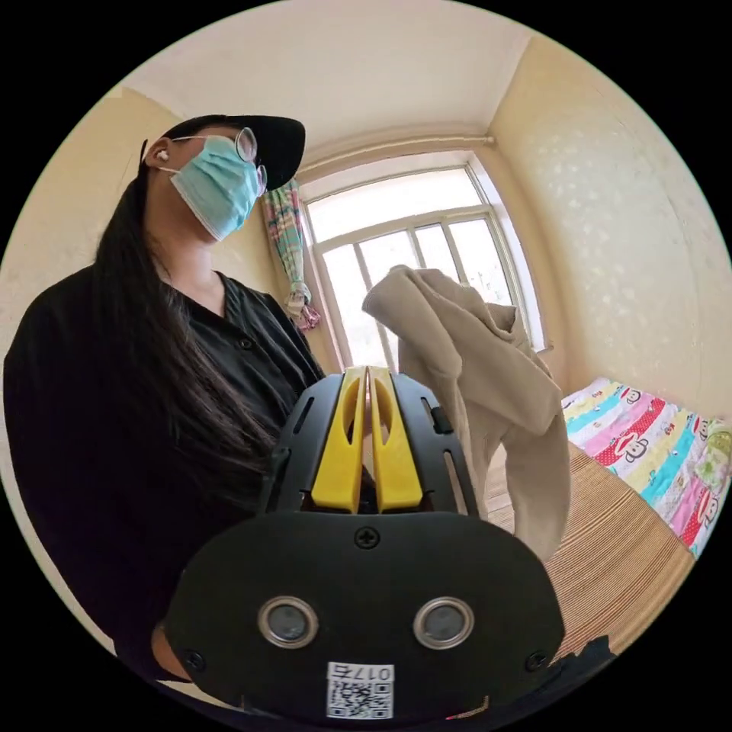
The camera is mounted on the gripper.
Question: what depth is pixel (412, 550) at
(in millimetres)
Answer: That's 41 mm.

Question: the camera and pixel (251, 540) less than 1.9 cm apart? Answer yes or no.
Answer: no

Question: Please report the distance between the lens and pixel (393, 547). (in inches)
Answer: Close to 1.7 in.

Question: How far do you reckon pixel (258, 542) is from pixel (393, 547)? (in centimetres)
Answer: I'd say 3.5 cm.

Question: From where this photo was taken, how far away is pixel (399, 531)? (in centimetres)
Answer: About 4.5 cm.

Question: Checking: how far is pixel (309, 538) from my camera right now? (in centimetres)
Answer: Its depth is about 4.3 cm.

